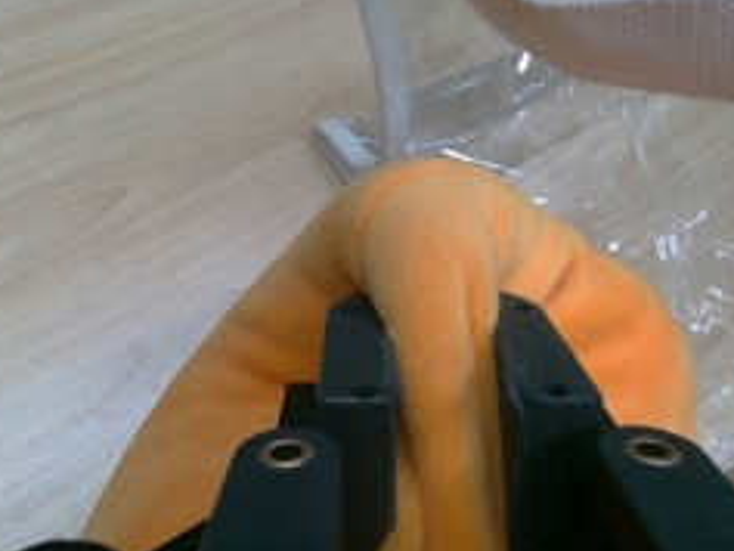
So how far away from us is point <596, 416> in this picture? 7.6 cm
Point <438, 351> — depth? 8.9 cm
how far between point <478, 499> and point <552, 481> 1.0 cm
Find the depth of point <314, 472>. 6.6 cm
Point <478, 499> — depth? 8.0 cm
